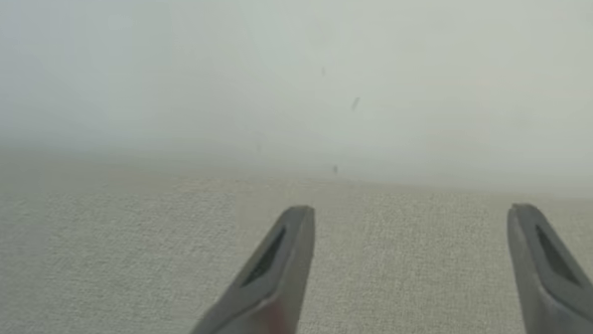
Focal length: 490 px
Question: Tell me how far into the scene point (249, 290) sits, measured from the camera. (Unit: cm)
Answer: Somewhere near 8.5 centimetres.

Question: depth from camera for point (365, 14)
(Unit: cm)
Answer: Depth: 44.4 centimetres.

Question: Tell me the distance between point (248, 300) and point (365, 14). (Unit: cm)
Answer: roughly 40.1 centimetres

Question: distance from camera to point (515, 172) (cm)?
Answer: Depth: 48.6 centimetres.

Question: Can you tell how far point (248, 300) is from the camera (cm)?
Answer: Close to 8.3 centimetres.

